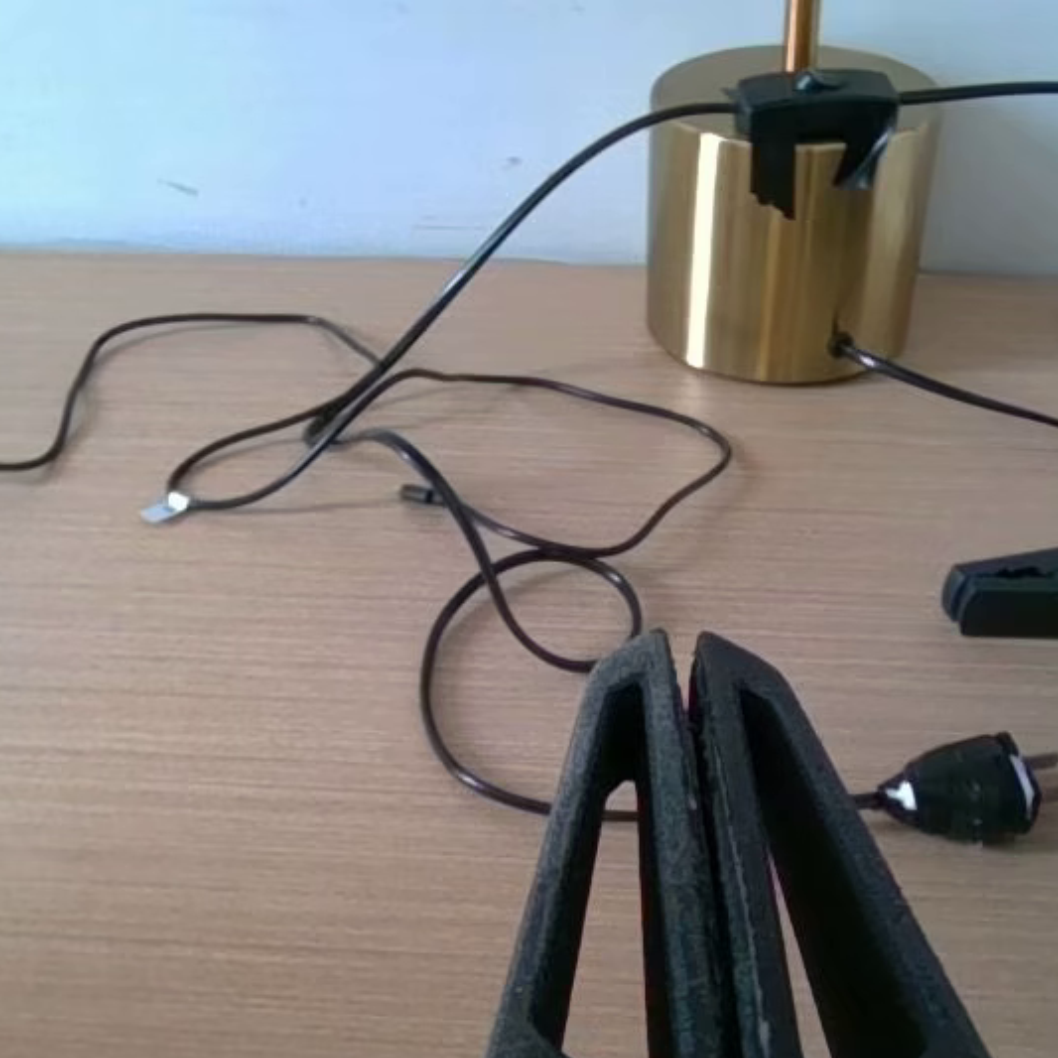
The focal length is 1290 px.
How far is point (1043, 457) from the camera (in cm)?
52.8
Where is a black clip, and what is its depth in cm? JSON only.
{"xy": [820, 106], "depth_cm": 48.3}
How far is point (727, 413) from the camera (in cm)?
55.1
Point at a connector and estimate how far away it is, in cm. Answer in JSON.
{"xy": [971, 796], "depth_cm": 37.0}
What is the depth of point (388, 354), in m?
0.56
